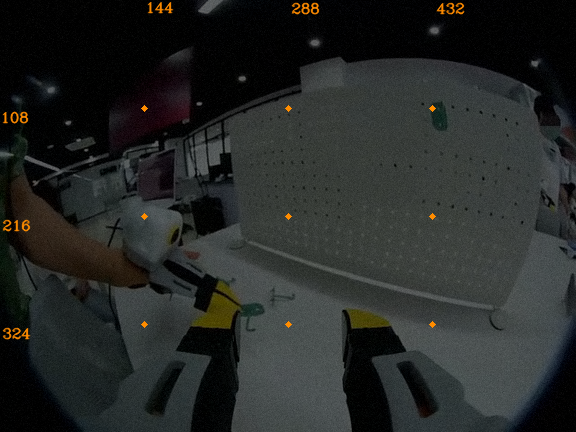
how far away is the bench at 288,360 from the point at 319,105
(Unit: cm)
41.4
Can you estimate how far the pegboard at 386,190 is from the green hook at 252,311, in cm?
27.8
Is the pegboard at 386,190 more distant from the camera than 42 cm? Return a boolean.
false
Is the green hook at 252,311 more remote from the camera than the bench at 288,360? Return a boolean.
true
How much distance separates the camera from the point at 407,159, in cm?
24.2
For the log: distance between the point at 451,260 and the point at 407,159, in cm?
18.6
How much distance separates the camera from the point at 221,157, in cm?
272.2
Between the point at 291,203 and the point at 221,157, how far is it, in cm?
273.3
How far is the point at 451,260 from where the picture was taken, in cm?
23.2
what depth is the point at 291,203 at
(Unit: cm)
41.6
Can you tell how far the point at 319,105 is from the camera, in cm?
30.0
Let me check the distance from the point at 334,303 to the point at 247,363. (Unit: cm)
17.8
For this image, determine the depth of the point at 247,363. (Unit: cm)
20.0
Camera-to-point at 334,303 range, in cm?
30.8
